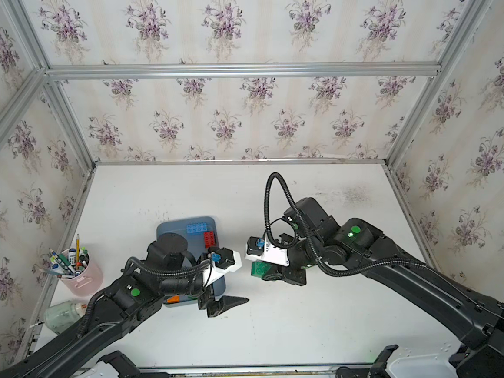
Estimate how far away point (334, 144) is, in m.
1.250
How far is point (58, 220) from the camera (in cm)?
107.2
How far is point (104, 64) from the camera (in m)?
0.975
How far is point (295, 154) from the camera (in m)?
1.281
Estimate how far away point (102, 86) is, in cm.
103.5
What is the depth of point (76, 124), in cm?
112.3
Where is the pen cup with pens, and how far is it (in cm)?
(78, 272), 82.1 cm
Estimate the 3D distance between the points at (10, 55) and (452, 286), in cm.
109.7
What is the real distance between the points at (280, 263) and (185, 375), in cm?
39.6
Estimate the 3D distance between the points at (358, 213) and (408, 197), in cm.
24.0
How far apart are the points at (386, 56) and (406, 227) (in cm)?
55.2
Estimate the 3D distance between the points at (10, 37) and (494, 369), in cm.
120.2
